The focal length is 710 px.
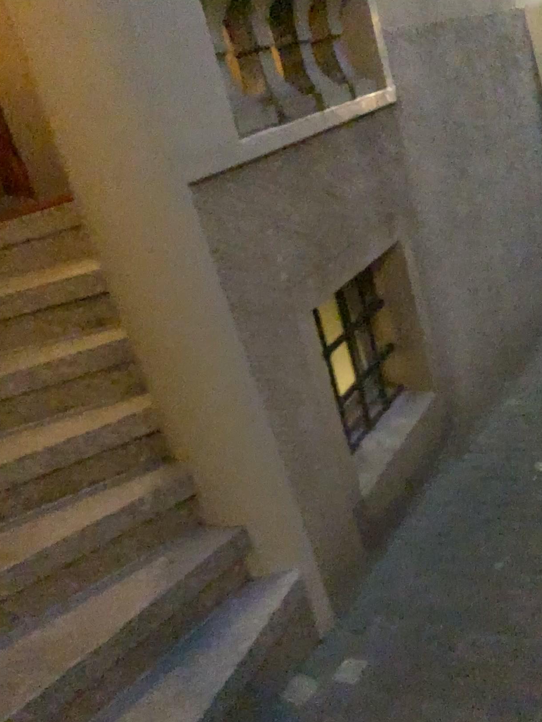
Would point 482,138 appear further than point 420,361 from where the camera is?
Yes

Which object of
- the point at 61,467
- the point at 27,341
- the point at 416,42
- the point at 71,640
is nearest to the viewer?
the point at 71,640

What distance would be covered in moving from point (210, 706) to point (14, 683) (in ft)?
1.49

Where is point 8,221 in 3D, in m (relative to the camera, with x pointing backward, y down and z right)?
(-2.44, -0.48, -0.90)

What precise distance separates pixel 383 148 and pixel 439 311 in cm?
86

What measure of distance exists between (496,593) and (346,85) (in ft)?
6.13

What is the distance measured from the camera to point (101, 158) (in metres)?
1.63

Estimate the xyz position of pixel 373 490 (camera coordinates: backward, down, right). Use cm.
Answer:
(-258, 47, 37)

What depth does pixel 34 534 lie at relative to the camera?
5.93 ft

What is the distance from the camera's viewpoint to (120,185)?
5.39 ft

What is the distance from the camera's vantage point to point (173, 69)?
5.72 ft

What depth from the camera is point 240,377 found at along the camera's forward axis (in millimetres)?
1878

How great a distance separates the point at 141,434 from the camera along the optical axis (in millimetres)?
2020

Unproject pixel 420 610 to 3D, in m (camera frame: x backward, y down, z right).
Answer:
(-2.14, 0.76, 0.45)

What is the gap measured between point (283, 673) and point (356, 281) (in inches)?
62.3

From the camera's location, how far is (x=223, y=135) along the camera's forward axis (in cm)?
192

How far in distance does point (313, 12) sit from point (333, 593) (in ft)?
6.67

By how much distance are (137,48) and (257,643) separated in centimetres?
149

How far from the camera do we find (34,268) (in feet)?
7.79

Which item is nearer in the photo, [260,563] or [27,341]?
[260,563]

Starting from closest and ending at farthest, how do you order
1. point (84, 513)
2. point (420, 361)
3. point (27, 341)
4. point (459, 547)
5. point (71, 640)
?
point (71, 640), point (84, 513), point (27, 341), point (459, 547), point (420, 361)

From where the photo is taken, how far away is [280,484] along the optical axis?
6.57 ft
